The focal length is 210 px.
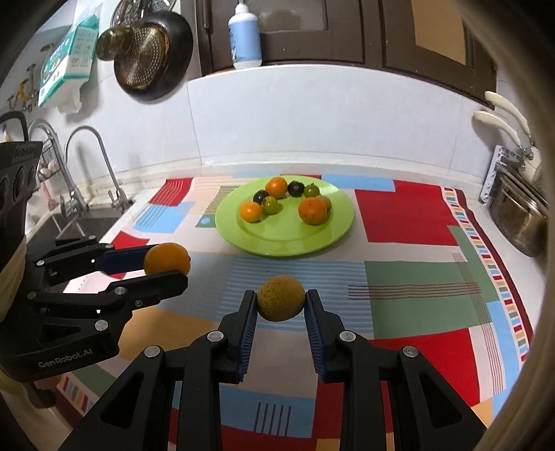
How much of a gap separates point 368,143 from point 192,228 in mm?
375

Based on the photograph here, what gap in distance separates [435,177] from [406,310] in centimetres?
34.5

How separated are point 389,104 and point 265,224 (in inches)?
13.10

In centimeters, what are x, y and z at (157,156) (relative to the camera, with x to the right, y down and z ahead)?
(-31.6, -21.0, 45.3)

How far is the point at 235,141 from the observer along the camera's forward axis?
41.6 cm

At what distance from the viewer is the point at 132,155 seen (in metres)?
0.45

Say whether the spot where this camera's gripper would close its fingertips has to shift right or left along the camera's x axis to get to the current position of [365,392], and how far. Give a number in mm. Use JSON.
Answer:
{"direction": "right", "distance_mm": 23}

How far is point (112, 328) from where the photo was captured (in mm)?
67

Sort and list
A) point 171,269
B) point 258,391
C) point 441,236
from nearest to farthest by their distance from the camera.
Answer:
point 171,269, point 258,391, point 441,236

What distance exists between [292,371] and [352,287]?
0.12m

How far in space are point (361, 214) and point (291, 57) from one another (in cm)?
36.1

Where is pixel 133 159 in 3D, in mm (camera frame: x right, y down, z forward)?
(-411, -221, 459)

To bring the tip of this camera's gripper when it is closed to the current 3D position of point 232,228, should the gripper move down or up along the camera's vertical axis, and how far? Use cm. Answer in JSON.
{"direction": "up", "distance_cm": 5.2}

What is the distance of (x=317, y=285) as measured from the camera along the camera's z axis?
242 mm

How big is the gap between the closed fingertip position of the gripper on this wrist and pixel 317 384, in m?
0.10

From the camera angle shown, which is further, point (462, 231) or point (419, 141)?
point (419, 141)

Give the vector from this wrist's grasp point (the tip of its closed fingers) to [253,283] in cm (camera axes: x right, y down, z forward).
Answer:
(-3.4, 1.7, 12.0)

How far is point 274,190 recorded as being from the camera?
36.0 cm

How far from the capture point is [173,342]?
0.19 metres

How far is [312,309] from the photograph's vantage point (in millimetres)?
96

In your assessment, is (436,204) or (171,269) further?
(436,204)

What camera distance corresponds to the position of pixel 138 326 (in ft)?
0.66

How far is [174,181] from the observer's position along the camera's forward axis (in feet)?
1.51

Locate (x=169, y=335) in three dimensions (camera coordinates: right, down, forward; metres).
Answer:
(-0.123, 0.107, 0.196)

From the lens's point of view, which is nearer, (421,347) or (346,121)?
(421,347)

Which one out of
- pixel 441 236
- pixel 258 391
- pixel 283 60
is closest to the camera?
pixel 258 391

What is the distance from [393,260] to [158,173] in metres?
0.55
